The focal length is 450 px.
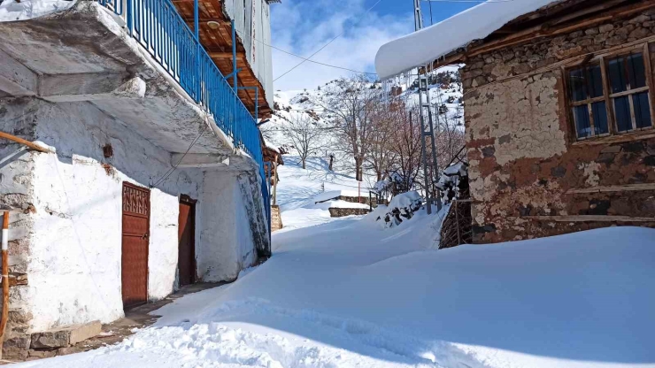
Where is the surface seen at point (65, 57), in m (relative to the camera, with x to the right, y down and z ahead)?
(-2.31, -1.12, 3.98)

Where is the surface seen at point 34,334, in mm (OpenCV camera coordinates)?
(-2711, 1394, 4172)

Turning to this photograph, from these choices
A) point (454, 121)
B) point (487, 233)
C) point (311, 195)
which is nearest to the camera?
point (487, 233)

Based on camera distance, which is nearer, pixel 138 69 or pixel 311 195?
pixel 138 69

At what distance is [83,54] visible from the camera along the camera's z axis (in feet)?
13.0

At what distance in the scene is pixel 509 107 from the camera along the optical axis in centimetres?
649

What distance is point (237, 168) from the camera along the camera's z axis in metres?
9.59

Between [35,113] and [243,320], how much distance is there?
9.62 ft

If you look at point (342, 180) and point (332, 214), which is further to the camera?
point (342, 180)

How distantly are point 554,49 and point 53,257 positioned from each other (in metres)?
6.54

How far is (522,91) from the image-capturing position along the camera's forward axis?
6.38 m

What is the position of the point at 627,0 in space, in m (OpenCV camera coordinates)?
(3.57, -2.19, 5.38)

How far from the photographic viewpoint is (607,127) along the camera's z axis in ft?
19.0

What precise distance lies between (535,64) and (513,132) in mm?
969

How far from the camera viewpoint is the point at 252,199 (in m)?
10.9

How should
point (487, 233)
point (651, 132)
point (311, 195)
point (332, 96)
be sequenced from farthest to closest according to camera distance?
point (332, 96)
point (311, 195)
point (487, 233)
point (651, 132)

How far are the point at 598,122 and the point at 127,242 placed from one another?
6612mm

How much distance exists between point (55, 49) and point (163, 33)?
1.59 m

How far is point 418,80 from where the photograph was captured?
11.0 m

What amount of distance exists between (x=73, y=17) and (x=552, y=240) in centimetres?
550

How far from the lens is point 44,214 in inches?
176

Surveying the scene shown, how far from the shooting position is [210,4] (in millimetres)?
8266

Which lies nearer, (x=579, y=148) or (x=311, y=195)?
(x=579, y=148)
